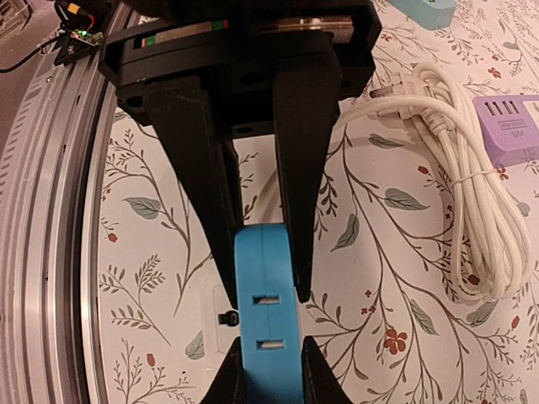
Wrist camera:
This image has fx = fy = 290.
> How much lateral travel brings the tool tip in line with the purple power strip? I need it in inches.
Right: 7.0 inches.
